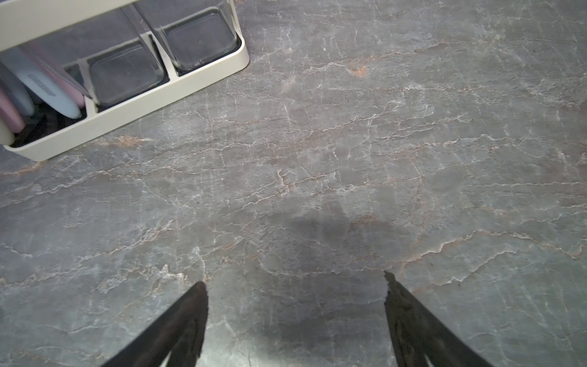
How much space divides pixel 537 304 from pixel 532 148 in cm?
12.4

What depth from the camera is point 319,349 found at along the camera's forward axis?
0.454 ft

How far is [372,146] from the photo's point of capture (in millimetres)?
190

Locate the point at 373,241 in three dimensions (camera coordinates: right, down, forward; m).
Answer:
(0.061, 0.046, 0.161)

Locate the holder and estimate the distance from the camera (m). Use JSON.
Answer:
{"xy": [142, 106], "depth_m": 0.199}

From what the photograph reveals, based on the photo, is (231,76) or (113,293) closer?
(113,293)

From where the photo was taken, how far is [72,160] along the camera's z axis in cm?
19.1

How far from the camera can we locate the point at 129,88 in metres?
0.195

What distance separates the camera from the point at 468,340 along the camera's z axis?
0.139 metres

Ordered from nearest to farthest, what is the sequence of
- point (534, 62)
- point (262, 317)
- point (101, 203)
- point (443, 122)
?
1. point (262, 317)
2. point (101, 203)
3. point (443, 122)
4. point (534, 62)

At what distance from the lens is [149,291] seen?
15.2 cm

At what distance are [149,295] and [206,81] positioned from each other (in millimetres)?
185

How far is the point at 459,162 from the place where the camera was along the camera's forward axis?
0.182 m

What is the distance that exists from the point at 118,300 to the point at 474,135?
322 mm

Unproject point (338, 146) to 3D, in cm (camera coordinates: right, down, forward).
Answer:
(4.0, -2.7, 19.0)

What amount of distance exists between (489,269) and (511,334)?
0.126ft

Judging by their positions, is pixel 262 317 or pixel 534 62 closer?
pixel 262 317

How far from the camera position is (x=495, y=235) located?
161mm
